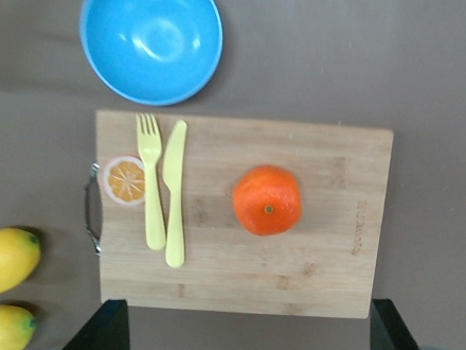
Prompt: Distance from the jaw tips to the orange at [267, 196] along the approach axis? Roughly is fine.
Response: Looks like 25cm.

Prompt: Distance from the jaw tips to the cutting board at [311, 269] along the approach axis? Roughly is fine.
Response: Looks like 32cm.

Prompt: The cutting board at [311, 269] - right of the hand or not?
Response: yes

